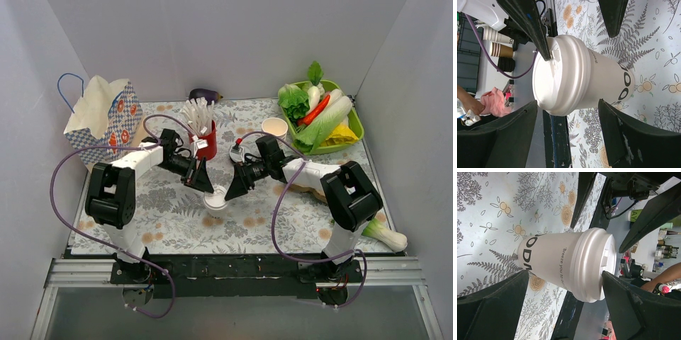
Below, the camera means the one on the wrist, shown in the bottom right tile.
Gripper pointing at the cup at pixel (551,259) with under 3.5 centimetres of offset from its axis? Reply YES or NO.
YES

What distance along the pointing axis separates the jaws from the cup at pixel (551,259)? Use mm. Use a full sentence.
The remaining forward travel before the fingers are even with the cup at pixel (551,259) is 17 millimetres.

